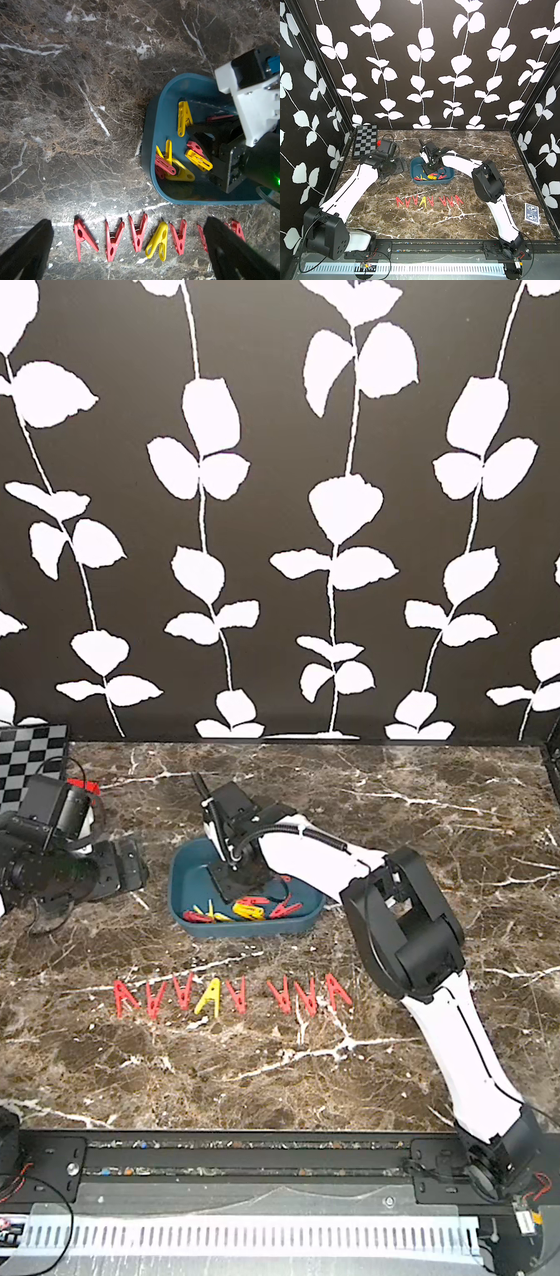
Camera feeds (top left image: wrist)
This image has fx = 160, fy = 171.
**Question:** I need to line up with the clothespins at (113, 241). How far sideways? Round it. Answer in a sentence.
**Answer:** That's 0.02 m to the left.

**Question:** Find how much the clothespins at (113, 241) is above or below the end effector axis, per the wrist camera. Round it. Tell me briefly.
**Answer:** Approximately 0.16 m down.

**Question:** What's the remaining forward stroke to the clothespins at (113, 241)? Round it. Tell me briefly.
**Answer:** 0.09 m.

